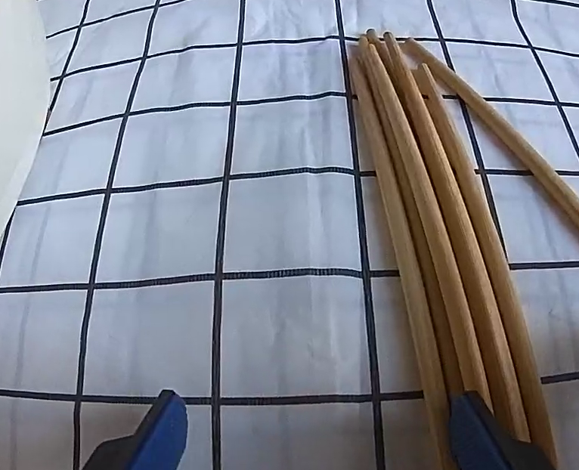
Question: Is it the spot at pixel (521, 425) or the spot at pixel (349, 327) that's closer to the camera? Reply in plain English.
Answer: Out of the spot at pixel (521, 425) and the spot at pixel (349, 327), closest to the camera is the spot at pixel (521, 425).

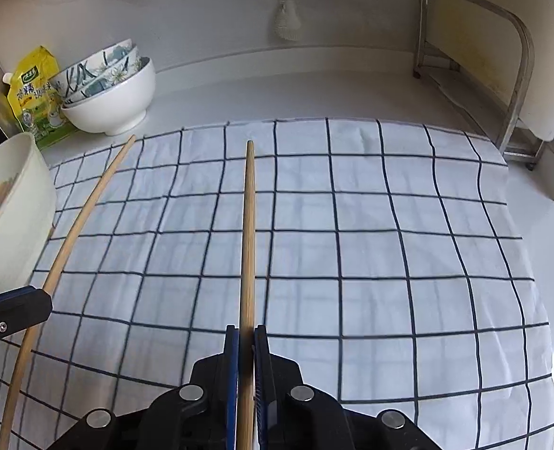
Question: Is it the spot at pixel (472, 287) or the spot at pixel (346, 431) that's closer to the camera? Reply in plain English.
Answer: Out of the spot at pixel (472, 287) and the spot at pixel (346, 431), closest to the camera is the spot at pixel (346, 431).

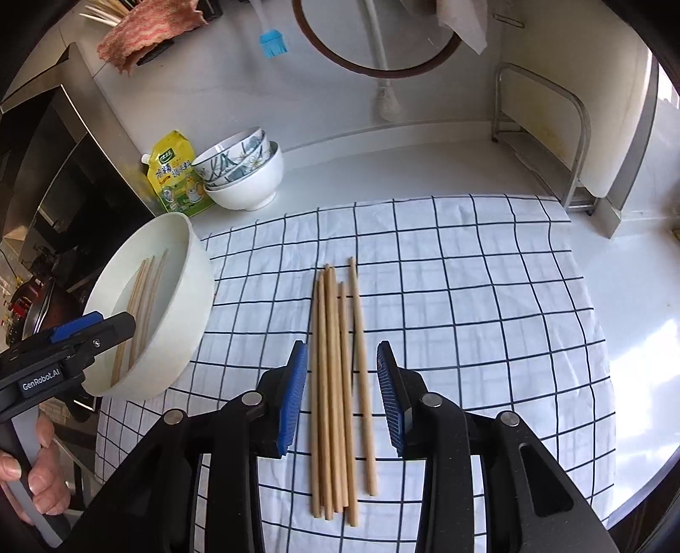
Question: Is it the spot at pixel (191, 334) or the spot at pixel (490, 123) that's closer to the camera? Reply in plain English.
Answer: Out of the spot at pixel (191, 334) and the spot at pixel (490, 123), closest to the camera is the spot at pixel (191, 334).

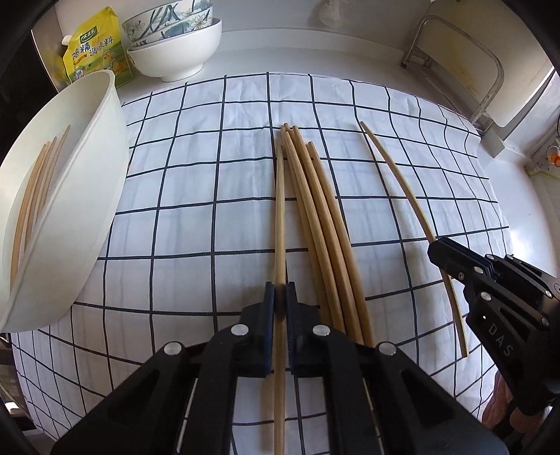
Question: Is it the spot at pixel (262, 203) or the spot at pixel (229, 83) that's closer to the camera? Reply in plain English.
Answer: Out of the spot at pixel (262, 203) and the spot at pixel (229, 83), closest to the camera is the spot at pixel (262, 203).

